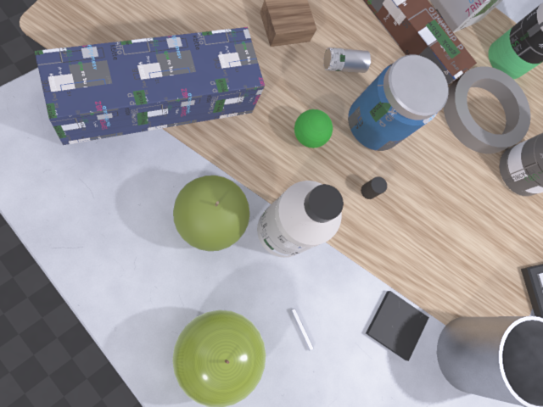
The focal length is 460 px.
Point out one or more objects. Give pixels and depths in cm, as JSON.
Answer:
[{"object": "battery", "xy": [346, 60], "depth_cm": 54.1}, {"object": "tile", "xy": [397, 326], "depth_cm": 49.8}, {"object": "cap", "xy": [373, 187], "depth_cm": 50.7}, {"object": "bottle", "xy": [300, 219], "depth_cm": 39.1}]

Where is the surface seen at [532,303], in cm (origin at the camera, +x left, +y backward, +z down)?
(-30.9, -54.8, 11.8)

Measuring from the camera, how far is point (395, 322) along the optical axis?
1.635 feet

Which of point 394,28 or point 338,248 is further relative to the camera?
point 394,28

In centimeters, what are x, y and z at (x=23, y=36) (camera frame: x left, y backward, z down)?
(65.9, -122.9, -44.5)

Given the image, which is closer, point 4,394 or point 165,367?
point 165,367

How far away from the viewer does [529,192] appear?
564mm

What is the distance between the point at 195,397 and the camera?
38.8 centimetres

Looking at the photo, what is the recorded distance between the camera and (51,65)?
0.41 meters

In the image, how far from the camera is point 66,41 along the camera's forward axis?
0.49m

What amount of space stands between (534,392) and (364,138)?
1.016ft

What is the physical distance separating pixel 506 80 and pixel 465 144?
0.336ft

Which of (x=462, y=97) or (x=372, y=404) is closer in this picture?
(x=372, y=404)

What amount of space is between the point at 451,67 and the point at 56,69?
0.43 metres

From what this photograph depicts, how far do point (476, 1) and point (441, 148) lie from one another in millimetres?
184

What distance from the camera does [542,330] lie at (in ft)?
1.49

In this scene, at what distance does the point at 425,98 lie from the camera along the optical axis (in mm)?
459

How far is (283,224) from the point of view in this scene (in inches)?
15.89
